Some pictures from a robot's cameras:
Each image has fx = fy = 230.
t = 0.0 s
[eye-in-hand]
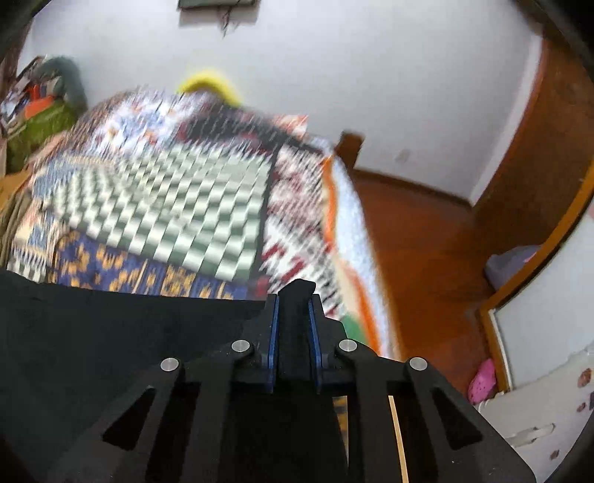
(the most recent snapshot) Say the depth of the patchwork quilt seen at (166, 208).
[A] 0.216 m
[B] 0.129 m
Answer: A
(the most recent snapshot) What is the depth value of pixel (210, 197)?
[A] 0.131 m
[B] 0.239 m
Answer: B
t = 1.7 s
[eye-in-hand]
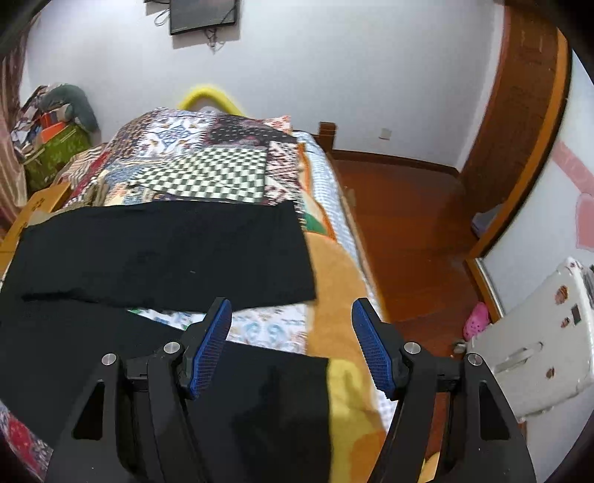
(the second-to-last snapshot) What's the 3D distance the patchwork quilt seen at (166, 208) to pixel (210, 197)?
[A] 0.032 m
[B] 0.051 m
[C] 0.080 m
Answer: B
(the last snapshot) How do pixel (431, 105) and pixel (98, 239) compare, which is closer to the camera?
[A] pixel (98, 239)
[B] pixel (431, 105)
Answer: A
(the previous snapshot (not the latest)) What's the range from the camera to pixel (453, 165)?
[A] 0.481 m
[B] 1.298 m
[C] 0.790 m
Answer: B
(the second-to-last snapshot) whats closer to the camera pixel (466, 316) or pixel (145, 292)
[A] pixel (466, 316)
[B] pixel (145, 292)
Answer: B
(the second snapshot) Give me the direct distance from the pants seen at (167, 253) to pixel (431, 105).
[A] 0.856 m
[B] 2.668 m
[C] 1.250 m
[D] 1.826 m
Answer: D
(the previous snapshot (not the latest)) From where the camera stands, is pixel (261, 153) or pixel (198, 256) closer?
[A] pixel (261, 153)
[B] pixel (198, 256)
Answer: B
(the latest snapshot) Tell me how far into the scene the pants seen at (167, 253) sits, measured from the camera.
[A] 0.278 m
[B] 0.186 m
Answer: A
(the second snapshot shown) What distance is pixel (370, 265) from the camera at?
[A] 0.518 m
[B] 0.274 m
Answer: A
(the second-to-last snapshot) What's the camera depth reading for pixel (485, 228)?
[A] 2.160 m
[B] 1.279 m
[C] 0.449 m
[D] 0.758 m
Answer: B
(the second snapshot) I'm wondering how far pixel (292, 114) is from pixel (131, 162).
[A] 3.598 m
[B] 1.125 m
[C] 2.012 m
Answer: B
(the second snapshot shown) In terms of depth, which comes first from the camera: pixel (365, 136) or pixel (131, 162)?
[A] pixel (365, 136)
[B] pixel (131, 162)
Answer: B
